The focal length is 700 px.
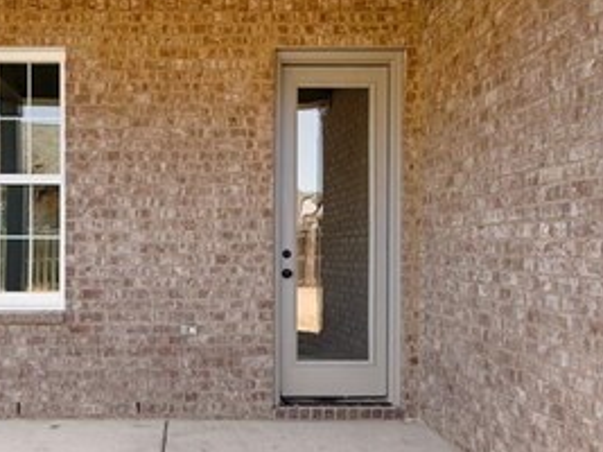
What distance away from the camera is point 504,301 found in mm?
4037

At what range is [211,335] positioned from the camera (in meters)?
5.09

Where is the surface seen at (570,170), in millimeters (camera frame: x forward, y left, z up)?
(3470, -1200, 243)

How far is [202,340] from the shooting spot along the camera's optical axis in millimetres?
5077

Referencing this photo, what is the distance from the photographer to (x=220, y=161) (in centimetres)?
515

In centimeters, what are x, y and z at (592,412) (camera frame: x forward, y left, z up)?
(322, -123, -81)

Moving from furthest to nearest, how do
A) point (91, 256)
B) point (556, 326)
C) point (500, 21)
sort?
point (91, 256) > point (500, 21) > point (556, 326)

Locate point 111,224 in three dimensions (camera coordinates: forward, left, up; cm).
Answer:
(502, 141, 1)

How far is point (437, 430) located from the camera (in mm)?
4938

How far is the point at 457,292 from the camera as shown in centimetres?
467

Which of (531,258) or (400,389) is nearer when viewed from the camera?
(531,258)

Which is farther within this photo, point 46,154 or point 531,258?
point 46,154

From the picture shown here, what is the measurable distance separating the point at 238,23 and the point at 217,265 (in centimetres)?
178

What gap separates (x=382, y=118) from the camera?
5535 mm

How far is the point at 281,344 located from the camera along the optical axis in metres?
5.34

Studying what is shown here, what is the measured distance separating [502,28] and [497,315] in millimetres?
1598

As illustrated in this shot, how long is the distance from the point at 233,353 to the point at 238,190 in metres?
1.20

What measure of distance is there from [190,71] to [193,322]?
6.05 feet

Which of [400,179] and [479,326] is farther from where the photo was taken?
[400,179]

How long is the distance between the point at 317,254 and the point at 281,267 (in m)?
0.31

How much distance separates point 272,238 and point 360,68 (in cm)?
146

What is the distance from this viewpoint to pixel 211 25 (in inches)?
203

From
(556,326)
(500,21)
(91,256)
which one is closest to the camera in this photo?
(556,326)
